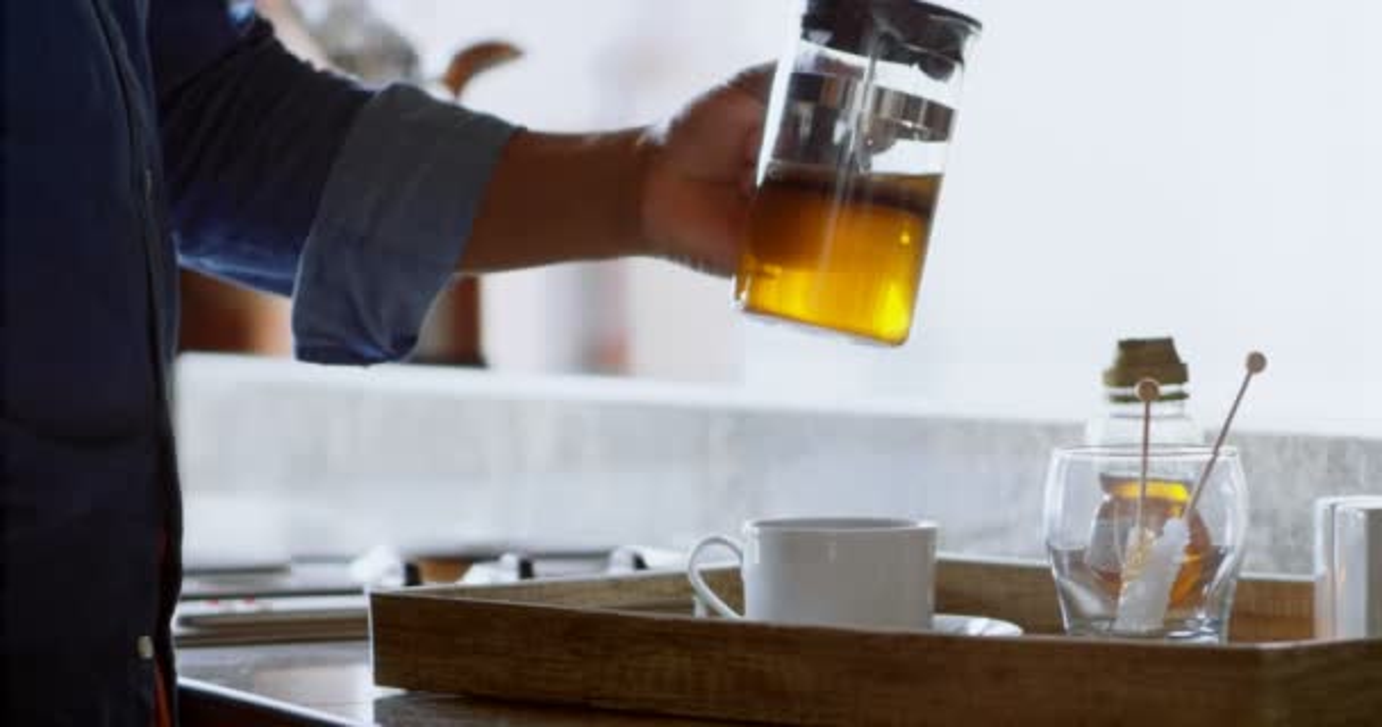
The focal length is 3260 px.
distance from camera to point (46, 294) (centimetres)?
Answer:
152.4 centimetres from the camera.
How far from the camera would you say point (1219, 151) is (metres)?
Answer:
Depth: 1.865 metres.
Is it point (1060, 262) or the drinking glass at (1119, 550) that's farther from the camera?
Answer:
Looks like point (1060, 262).
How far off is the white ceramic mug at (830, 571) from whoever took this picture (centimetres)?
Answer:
Roughly 149.8 centimetres from the viewpoint.
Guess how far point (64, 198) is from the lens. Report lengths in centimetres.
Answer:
About 153.2 centimetres from the camera.
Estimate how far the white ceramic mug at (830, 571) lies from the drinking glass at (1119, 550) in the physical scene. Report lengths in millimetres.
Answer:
About 139 millimetres, straight-line.
